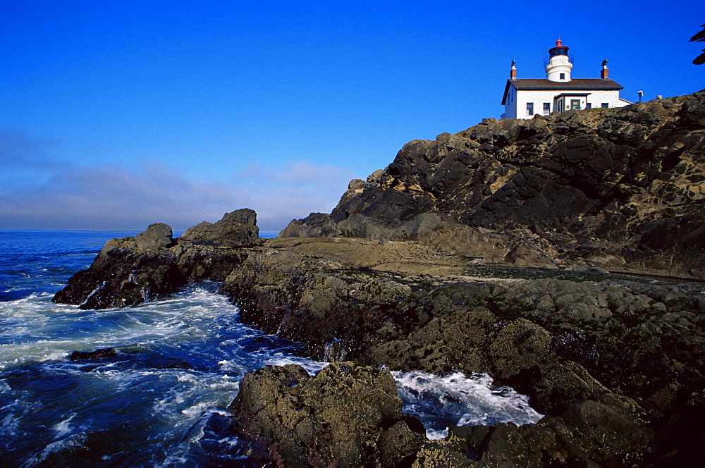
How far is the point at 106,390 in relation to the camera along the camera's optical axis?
8797mm

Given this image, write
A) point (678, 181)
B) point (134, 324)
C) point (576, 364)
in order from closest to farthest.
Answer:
1. point (576, 364)
2. point (134, 324)
3. point (678, 181)

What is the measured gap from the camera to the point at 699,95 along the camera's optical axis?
23953 mm

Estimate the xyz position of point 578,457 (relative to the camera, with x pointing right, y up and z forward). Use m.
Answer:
(3.19, -3.15, 5.33)

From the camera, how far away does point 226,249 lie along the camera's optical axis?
27703 millimetres

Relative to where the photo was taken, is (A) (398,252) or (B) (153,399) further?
(A) (398,252)

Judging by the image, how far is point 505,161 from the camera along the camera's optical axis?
1236 inches

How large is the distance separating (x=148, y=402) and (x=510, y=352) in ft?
27.5

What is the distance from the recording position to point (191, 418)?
7.44 m

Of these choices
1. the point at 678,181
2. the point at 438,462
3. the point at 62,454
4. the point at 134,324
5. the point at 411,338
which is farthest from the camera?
the point at 678,181

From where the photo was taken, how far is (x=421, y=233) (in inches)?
1073

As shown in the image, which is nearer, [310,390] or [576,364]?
[310,390]

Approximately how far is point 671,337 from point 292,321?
34.6 ft

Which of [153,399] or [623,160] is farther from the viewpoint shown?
[623,160]

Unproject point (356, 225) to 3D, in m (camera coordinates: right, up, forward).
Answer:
(0.33, 0.69, 31.89)

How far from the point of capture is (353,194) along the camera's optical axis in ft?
134

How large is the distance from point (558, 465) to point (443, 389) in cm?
353

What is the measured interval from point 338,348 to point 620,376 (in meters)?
6.79

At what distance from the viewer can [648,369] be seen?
307 inches

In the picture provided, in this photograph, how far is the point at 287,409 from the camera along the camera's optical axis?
6410mm

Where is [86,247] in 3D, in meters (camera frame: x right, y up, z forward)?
(-41.05, -2.01, 58.19)

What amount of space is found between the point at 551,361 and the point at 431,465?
5.02 m

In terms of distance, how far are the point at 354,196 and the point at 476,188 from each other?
12876 mm
